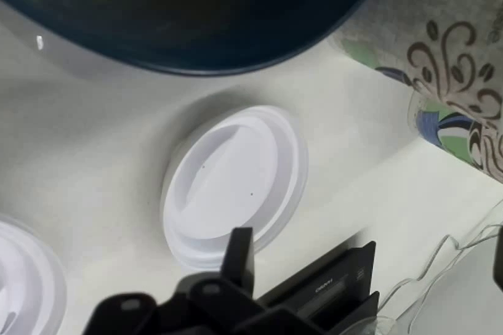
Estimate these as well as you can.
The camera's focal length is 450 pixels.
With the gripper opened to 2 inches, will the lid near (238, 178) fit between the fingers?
no

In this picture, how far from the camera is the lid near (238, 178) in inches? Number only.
10.0

